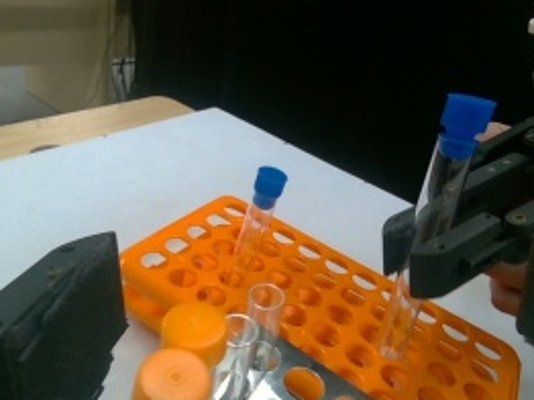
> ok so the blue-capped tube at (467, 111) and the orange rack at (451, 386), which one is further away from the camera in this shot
the orange rack
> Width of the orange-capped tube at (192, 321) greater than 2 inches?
no
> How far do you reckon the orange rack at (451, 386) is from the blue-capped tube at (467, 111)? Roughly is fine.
6 inches
